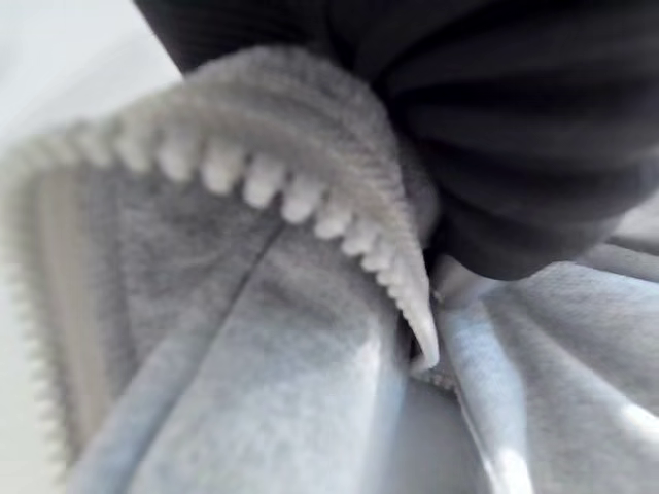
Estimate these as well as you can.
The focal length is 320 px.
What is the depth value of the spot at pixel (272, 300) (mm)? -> 74 mm.
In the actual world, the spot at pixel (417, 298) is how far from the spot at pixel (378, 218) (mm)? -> 21 mm.
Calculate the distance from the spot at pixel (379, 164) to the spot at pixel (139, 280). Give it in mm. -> 59 mm.
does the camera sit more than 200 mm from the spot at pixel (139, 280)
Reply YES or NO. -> NO.
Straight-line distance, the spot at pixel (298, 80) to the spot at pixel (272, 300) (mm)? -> 46 mm.
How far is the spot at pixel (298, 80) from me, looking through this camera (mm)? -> 62 mm.
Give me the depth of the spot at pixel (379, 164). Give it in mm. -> 65 mm.
